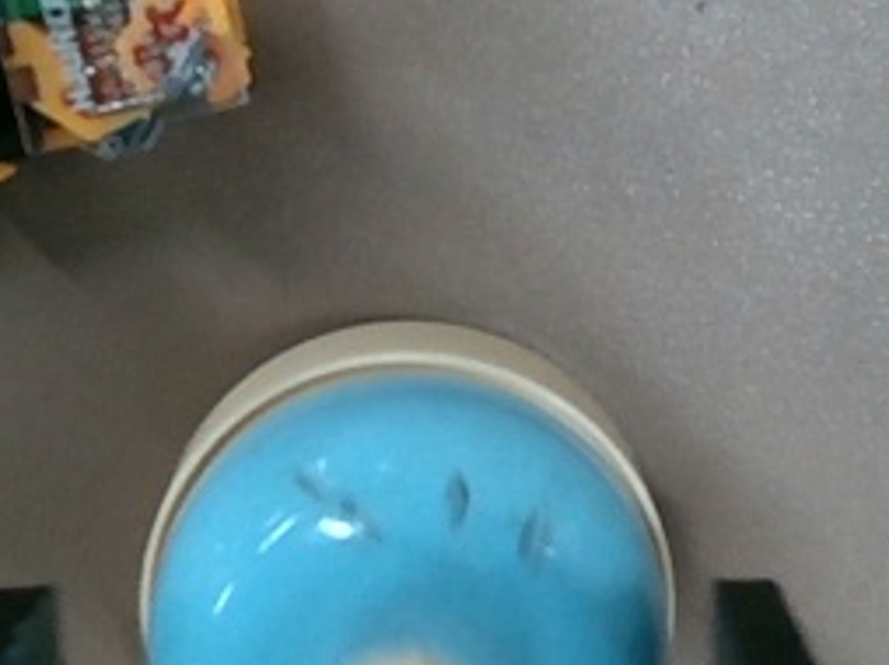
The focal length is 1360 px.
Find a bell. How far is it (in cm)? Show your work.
Position in the image: (404, 659)
Edges: (146, 582), (666, 651)
Apparent size = √((666 - 146)² + (651 - 582)²) = 525 px
Actual size ≈ 5.5 cm
Distance = focal length × actual size / apparent size = 1360 × 5.5 / 525 = 14.2 cm
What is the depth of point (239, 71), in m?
0.144
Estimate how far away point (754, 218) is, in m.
0.169
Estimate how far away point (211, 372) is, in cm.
16.8
